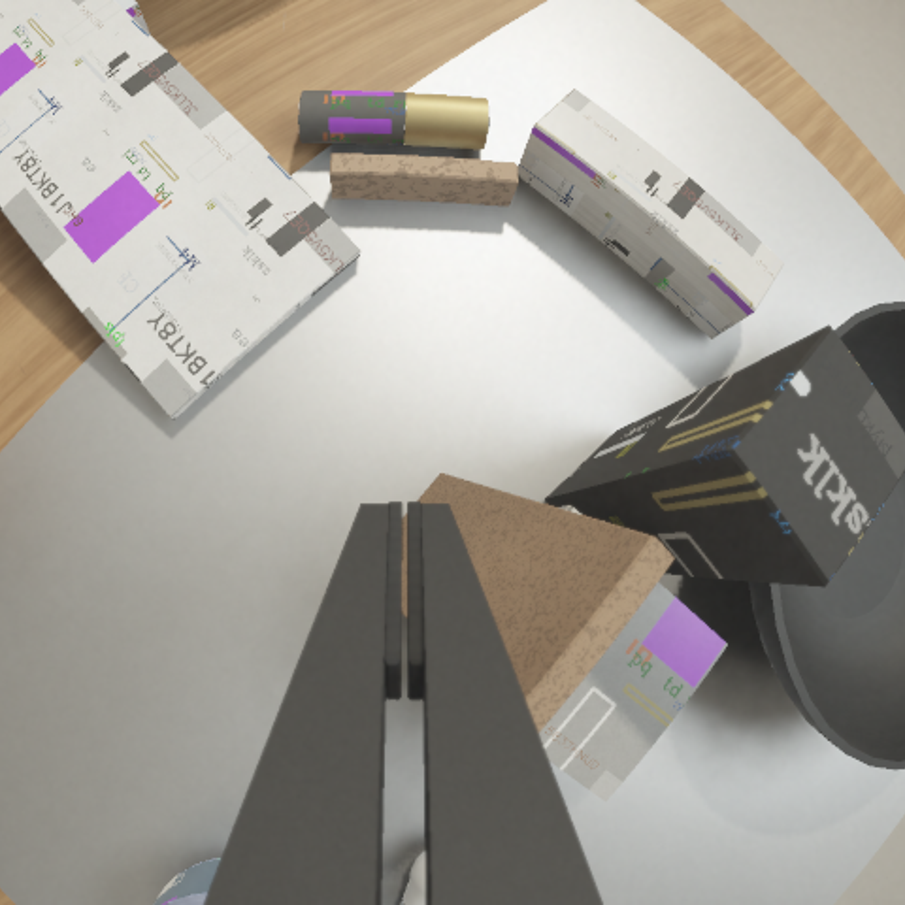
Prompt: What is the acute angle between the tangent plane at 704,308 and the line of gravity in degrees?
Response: 0

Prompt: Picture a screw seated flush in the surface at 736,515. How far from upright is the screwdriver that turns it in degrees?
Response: 90

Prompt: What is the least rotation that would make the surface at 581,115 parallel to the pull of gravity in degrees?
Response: 90

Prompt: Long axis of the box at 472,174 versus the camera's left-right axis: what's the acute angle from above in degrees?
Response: 1

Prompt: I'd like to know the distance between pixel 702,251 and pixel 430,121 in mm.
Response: 107

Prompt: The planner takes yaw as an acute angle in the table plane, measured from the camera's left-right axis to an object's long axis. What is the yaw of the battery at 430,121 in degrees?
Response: 1

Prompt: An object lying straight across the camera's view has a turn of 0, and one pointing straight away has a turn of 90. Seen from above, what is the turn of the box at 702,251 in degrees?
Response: 40

